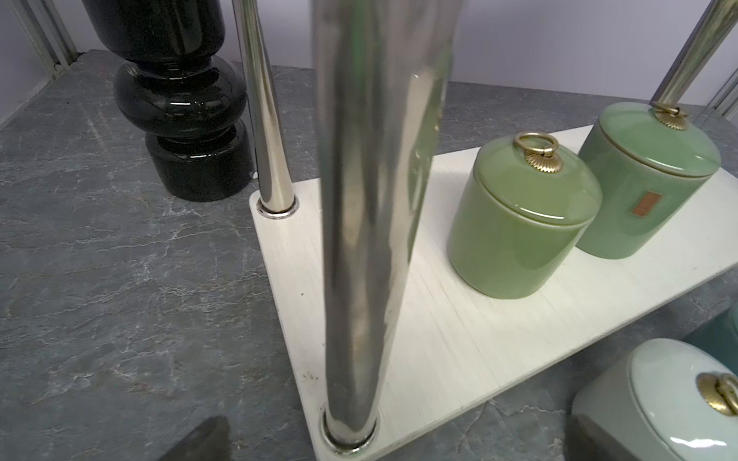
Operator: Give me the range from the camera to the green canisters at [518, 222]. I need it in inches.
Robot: The depth is 7.0 inches.
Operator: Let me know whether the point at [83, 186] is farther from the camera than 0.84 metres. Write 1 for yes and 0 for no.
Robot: 0
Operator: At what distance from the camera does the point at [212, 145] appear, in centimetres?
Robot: Roughly 32.8 centimetres from the viewpoint.
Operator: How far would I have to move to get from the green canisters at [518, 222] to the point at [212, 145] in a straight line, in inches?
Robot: Roughly 11.0 inches.
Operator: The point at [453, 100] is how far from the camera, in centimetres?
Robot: 54.9 centimetres, roughly.
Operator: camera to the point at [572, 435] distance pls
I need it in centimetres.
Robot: 8.6 centimetres, roughly.
